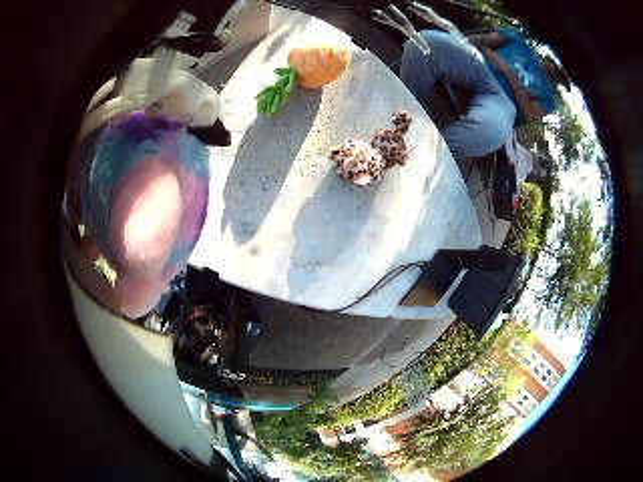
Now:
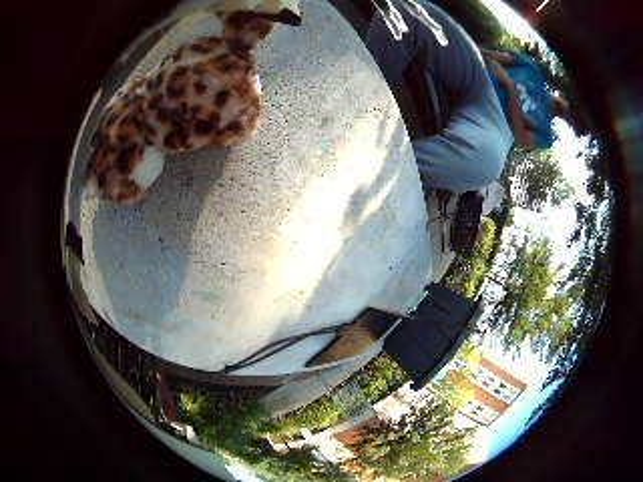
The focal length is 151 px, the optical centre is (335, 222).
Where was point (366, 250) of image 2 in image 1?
[434, 208]
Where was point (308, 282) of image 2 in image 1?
[410, 225]
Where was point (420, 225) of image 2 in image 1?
[463, 193]
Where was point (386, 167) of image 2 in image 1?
[437, 162]
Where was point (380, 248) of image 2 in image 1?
[441, 207]
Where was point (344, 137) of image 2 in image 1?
[418, 154]
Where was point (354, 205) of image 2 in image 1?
[426, 184]
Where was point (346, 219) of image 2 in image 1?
[424, 192]
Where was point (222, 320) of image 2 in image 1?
[372, 251]
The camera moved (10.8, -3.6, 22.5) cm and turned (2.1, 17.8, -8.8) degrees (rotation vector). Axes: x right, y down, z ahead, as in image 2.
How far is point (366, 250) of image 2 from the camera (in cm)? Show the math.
Same point in image 1: (434, 208)
Lens distortion: too large to triangulate
Estimated depth ≈ 24.6 cm
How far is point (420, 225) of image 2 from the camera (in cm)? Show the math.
Same point in image 1: (463, 193)
Lens distortion: too large to triangulate
Estimated depth ≈ 35.3 cm
